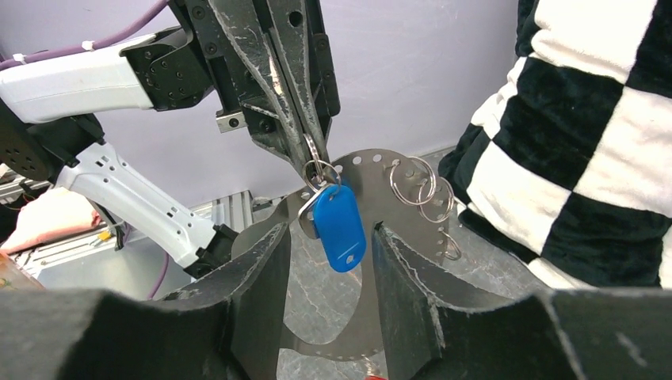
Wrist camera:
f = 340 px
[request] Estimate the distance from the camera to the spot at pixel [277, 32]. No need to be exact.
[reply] around 16 centimeters
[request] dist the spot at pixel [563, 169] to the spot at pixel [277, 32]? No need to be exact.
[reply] around 46 centimeters
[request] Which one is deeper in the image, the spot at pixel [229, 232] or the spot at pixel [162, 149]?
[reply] the spot at pixel [162, 149]
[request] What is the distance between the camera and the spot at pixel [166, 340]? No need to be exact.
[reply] around 4 centimeters
